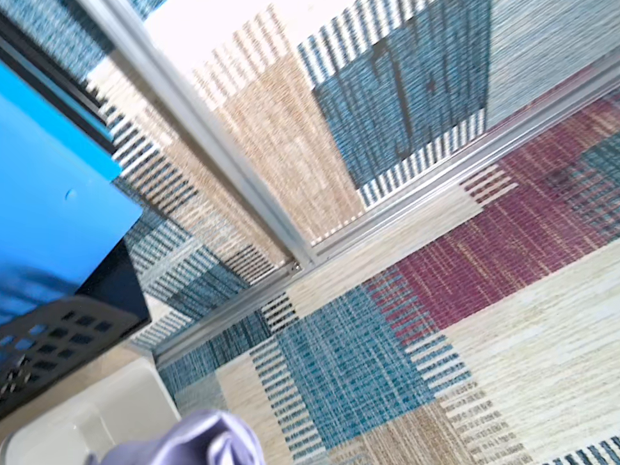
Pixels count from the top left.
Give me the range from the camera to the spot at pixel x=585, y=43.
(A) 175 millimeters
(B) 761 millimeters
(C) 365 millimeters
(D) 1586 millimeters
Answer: B
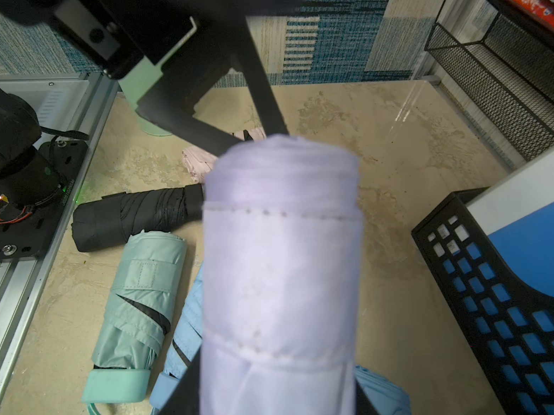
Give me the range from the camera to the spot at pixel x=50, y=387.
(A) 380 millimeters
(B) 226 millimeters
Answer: B
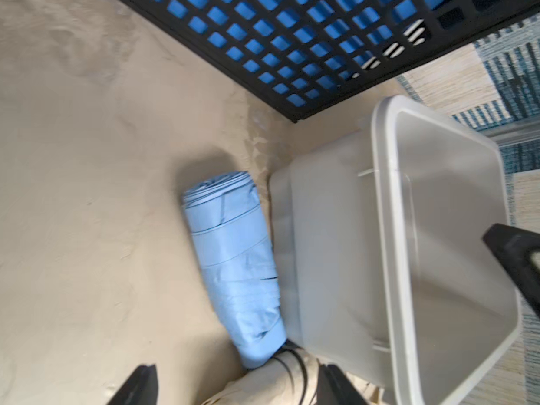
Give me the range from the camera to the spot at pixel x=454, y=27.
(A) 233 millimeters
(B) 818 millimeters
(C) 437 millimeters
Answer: A
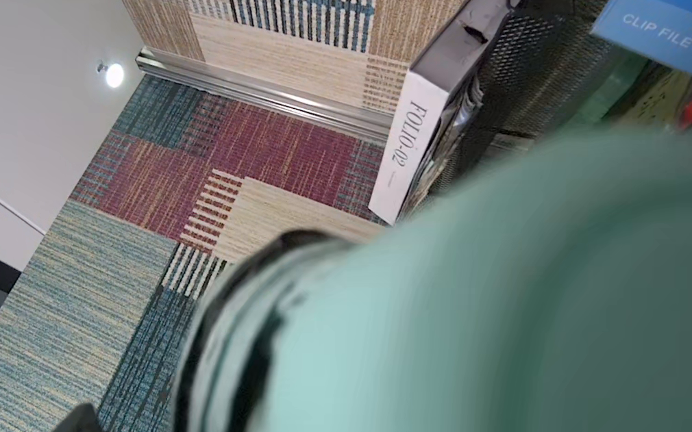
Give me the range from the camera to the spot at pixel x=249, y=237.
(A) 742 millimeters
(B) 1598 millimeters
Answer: A
